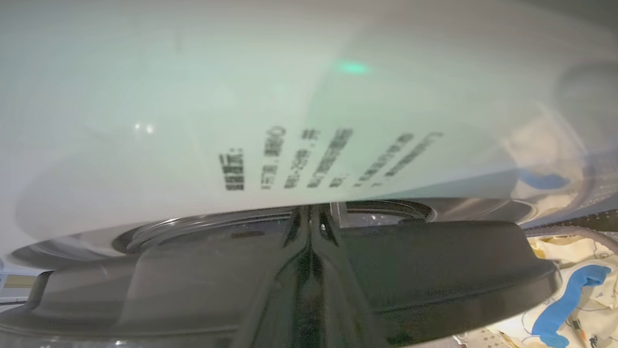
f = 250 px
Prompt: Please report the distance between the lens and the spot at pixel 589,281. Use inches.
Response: 11.2 in.

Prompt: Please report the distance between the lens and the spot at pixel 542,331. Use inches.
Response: 12.1 in.

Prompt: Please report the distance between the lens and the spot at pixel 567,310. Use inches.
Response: 11.7 in.

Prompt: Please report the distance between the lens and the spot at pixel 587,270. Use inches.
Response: 11.1 in.

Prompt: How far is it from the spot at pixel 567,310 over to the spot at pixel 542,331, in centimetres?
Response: 4.2 cm.

